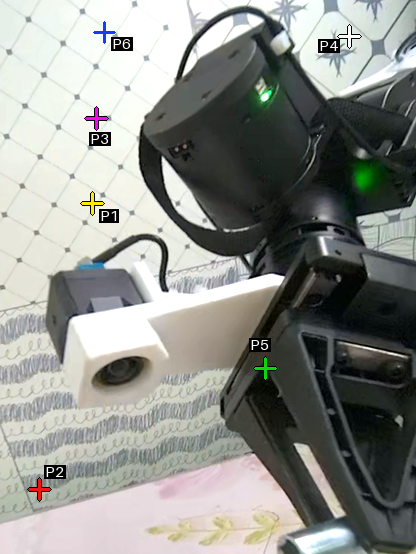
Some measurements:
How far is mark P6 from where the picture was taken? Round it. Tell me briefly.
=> Close to 27 in.
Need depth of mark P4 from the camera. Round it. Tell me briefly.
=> Around 30 in.
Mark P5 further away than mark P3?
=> No
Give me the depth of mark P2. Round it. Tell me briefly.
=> Roughly 26 in from the viewpoint.
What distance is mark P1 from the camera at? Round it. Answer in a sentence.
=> It's about 27 in away.
